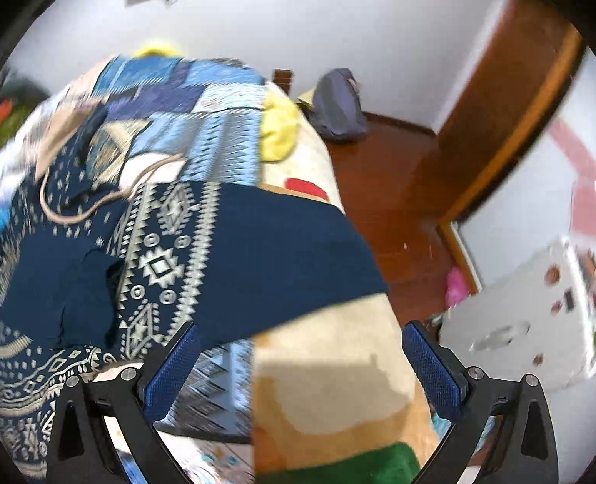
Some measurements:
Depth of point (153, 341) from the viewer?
approximately 142 millimetres
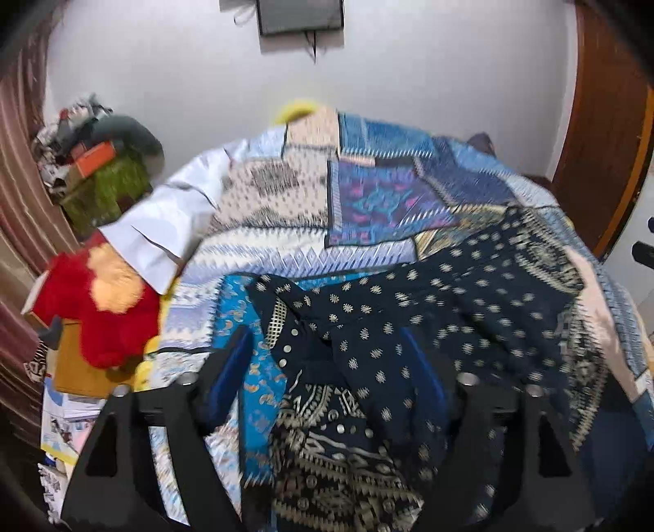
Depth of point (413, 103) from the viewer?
approximately 1168 millimetres
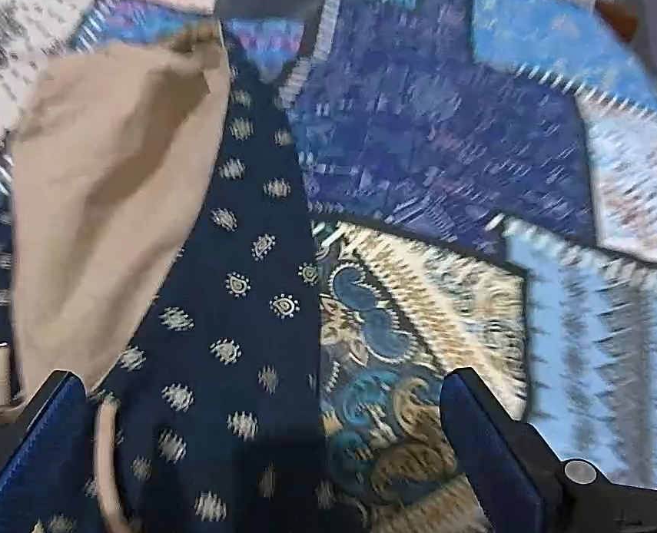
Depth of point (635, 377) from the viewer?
approximately 202 millimetres
